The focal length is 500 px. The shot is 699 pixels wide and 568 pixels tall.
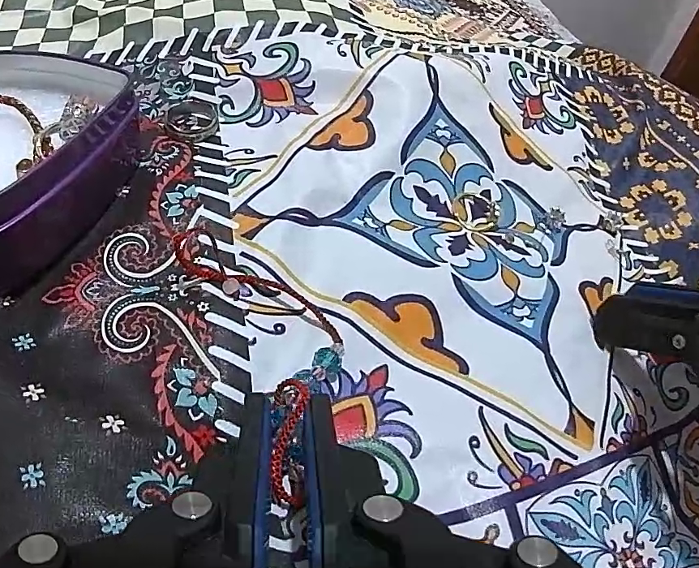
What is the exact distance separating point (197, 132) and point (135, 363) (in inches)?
3.92

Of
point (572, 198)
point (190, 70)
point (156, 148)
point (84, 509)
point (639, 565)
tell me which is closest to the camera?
point (84, 509)

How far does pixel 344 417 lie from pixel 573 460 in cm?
7.3

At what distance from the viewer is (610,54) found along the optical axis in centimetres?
32.1

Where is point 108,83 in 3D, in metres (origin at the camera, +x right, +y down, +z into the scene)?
(-0.081, -0.069, 0.146)

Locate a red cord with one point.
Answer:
[285, 453]

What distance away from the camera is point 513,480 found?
0.13 metres

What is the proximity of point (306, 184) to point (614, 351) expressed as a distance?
131mm

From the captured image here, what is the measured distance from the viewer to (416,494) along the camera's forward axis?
0.385 feet

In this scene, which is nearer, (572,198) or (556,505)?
(556,505)

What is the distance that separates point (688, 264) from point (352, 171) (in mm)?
167

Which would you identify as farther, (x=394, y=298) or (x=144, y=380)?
(x=394, y=298)

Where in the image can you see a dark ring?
[192,118]

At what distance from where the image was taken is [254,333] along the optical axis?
136 millimetres

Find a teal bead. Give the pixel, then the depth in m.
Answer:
[328, 358], 0.136 m

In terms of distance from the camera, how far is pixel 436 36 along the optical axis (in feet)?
0.83

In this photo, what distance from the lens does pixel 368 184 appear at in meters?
0.19

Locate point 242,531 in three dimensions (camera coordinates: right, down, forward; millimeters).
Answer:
(-17, 41, 74)

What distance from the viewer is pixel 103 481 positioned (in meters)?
0.09

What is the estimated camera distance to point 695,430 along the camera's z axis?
0.15m
